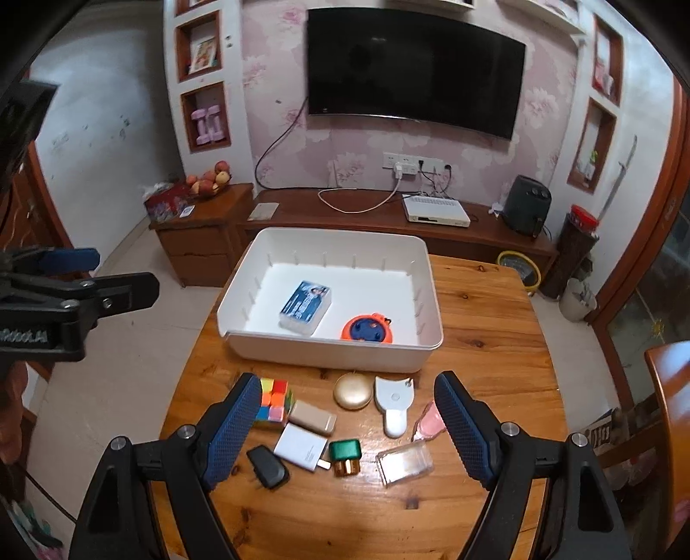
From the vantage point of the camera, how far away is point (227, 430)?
72 millimetres

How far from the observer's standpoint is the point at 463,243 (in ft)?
3.928

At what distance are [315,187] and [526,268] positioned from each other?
1246mm

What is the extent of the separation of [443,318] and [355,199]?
1063mm

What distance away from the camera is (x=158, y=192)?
0.938 m

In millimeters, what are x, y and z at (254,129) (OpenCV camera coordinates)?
(-513, -956, 1157)

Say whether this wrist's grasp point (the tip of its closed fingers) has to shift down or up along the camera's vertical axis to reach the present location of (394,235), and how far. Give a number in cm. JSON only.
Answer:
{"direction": "up", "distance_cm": 16.2}

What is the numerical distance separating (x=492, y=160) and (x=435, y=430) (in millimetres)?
1477

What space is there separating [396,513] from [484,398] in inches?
8.45

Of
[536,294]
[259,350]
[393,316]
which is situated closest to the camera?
[259,350]

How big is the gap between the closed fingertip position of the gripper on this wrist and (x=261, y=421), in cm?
21.5

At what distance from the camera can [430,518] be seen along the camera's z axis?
0.244 meters

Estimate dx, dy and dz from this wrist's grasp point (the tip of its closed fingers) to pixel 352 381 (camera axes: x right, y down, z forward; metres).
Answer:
(0.005, 0.071, 0.230)

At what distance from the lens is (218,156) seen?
117.2 cm

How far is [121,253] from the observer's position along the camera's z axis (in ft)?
5.448

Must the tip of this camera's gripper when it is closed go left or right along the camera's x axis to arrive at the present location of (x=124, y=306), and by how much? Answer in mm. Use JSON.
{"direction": "left", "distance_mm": 106}

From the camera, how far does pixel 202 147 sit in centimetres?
113.3

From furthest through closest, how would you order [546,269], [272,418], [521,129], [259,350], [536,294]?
[536,294]
[546,269]
[521,129]
[259,350]
[272,418]

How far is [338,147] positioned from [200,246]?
87.9cm

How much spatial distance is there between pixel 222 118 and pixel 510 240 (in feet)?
5.381

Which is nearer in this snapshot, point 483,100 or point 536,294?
point 483,100

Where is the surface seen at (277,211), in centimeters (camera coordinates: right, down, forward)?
(-35.8, -46.8, 125.7)

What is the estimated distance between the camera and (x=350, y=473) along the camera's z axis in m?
0.267

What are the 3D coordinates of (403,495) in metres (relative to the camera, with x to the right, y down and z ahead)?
(0.069, 0.240, 0.267)

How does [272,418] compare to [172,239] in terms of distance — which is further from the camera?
[172,239]

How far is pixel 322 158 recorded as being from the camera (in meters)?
1.297
